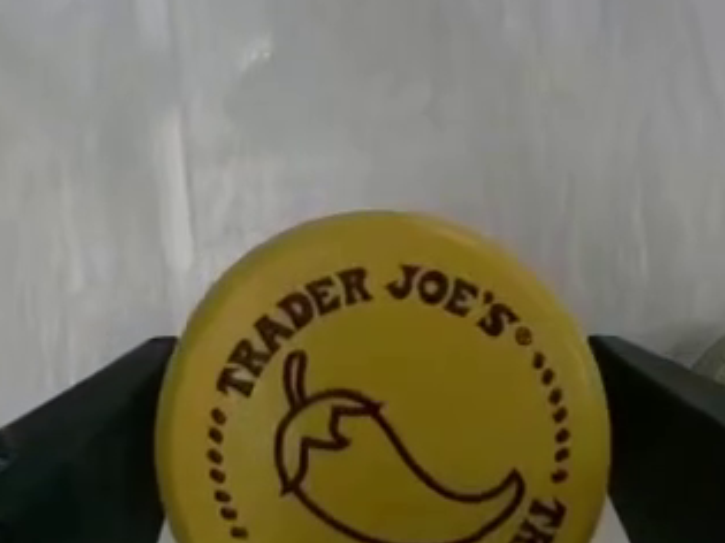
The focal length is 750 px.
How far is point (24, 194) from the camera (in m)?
0.196
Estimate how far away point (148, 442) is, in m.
0.087
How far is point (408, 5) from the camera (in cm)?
19.8
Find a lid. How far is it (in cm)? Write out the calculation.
Location: (383, 429)
Endpoints: (157, 438), (608, 438)
Apparent size = 608 - 157 = 451 px
True size: about 4.8 cm
Depth = focal length * true size / apparent size = 750 * 4.8 / 451 = 8.0 cm
